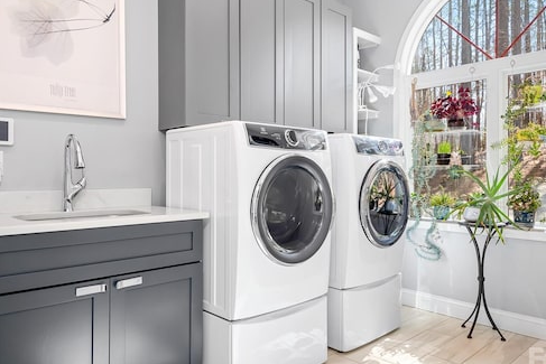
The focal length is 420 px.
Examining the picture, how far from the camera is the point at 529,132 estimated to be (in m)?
2.89

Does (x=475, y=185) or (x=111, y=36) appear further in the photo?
(x=475, y=185)

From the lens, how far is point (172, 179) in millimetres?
2461

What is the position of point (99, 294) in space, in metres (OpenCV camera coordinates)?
(-0.71, 0.46, 1.77)

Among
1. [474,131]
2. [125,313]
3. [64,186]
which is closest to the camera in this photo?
[125,313]

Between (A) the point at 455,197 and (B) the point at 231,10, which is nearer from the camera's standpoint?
(B) the point at 231,10

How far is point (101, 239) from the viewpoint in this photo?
1766 mm

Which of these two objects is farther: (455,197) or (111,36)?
(455,197)

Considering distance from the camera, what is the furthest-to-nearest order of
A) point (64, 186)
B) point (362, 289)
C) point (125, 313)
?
point (362, 289), point (64, 186), point (125, 313)

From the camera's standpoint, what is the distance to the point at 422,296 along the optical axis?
3.39 m

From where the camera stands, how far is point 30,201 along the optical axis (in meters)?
2.13

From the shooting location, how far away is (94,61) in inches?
91.0

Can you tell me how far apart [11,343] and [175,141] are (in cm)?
126

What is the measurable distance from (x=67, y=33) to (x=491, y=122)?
2857mm

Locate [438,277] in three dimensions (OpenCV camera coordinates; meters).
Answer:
(1.30, 0.75, 3.29)

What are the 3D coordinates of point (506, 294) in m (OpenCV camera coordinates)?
(1.63, 0.78, 2.92)

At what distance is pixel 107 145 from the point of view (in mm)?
2384

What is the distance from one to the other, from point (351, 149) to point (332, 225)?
0.48m

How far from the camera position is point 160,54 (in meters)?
2.55

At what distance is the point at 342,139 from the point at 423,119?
4.25 ft

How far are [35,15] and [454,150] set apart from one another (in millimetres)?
2942

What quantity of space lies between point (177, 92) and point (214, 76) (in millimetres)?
236

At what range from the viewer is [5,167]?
2065 mm
